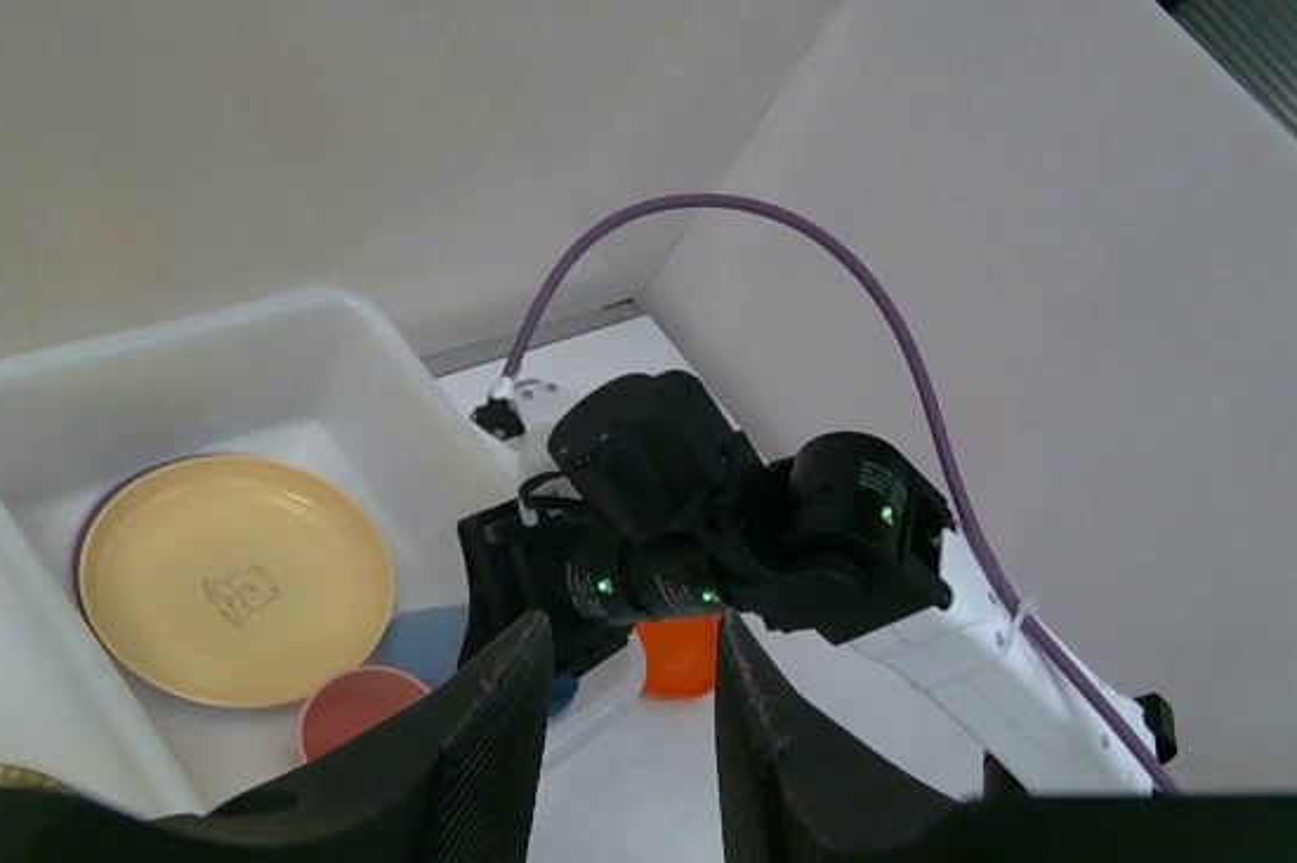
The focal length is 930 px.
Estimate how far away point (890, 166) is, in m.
0.86
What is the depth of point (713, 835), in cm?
75.5
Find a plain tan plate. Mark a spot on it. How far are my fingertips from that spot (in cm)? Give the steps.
Where the fingertips would meet: at (627, 621), depth ~ 14.9 cm
Plain tan plate: at (236, 578), depth ~ 65.3 cm
Ahead = object depth - fingertip depth = 65.3 - 14.9 = 50.4 cm
Right of the fingertips ~ -29.7 cm
Down from the fingertips ~ 2.7 cm
Total distance = sqrt(ahead**2 + right**2 + down**2) = sqrt(50.4**2 + (-29.7)**2 + 2.7**2) = 58.6 cm
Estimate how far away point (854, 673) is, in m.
0.93
